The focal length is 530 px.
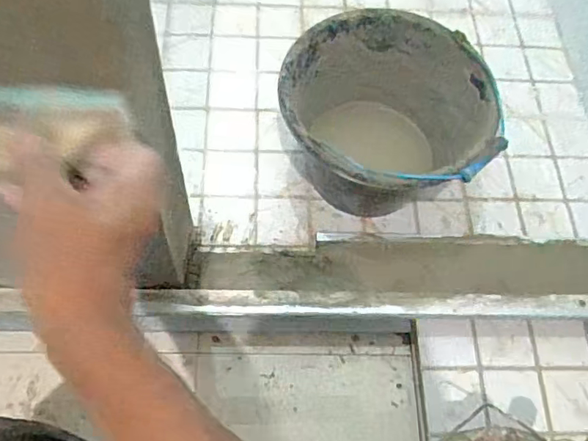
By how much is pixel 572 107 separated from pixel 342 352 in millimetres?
598

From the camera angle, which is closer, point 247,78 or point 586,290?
point 586,290

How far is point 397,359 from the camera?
2.440ft

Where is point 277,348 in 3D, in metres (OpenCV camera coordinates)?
(-0.023, 0.175, 0.737)

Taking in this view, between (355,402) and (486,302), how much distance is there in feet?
0.730

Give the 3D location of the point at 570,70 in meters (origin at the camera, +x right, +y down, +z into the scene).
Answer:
(0.505, -0.273, 0.964)

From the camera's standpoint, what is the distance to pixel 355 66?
769 millimetres

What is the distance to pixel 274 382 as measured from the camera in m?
0.724

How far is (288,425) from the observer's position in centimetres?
70.7

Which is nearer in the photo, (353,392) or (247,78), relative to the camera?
(353,392)

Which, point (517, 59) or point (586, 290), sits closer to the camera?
point (586, 290)

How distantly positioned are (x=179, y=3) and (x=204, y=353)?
649 millimetres

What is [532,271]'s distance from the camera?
760mm

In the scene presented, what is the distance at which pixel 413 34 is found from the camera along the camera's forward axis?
0.737 m

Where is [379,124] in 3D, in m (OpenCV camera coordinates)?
(0.125, -0.141, 0.779)

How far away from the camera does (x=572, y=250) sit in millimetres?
768

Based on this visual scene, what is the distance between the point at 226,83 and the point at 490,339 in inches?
23.07

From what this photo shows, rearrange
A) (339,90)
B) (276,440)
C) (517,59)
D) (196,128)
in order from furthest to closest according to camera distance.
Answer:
(517,59), (196,128), (339,90), (276,440)

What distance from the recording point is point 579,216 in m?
0.841

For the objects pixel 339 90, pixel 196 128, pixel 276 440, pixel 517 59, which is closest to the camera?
pixel 276 440

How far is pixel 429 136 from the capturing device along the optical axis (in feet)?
2.449

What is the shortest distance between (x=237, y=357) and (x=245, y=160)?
0.311 m

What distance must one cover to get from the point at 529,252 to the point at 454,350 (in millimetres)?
180
